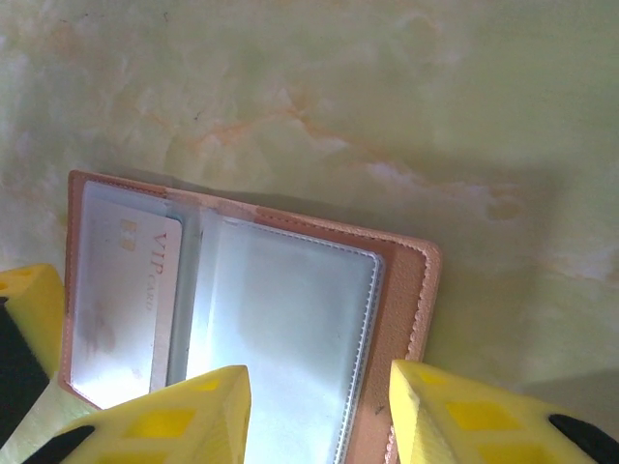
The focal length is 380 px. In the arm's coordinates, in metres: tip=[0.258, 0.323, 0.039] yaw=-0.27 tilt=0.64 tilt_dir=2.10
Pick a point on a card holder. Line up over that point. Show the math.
Card holder: pixel (312, 302)
Where the gripper would land: (352, 354)
Error right in the image ≈ -0.013 m
Error up in the image ≈ 0.015 m
Image right, in the arm's axes = (cos(yaw), sin(yaw)) = (cos(-0.27), sin(-0.27)) = (0.964, -0.267)
Image up, in the arm's axes = (-sin(yaw), cos(yaw)) = (0.267, 0.964)
Move = error right × image right + error up × image up = -0.013 × (0.964, -0.267) + 0.015 × (0.267, 0.964) = (-0.009, 0.018) m
Goal = tip + move = (0.258, 0.323) + (-0.009, 0.018) = (0.249, 0.341) m
Length of the move = √((-0.009)² + 0.018²) = 0.02012 m
Lined up before the move (within 0.02 m)? 0.02012 ≥ 0.02, so no
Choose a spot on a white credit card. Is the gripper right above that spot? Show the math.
White credit card: pixel (130, 246)
Where the gripper would land: (352, 354)
Error right in the image ≈ -0.090 m
Error up in the image ≈ 0.033 m
Image right, in the arm's axes = (cos(yaw), sin(yaw)) = (cos(-0.27), sin(-0.27)) = (0.964, -0.267)
Image up, in the arm's axes = (-sin(yaw), cos(yaw)) = (0.267, 0.964)
Move = error right × image right + error up × image up = -0.090 × (0.964, -0.267) + 0.033 × (0.267, 0.964) = (-0.078, 0.056) m
Goal = tip + move = (0.258, 0.323) + (-0.078, 0.056) = (0.180, 0.379) m
Length of the move = √((-0.078)² + 0.056²) = 0.096 m
Lined up (within 0.02 m)? 0.096 ≥ 0.02, so no
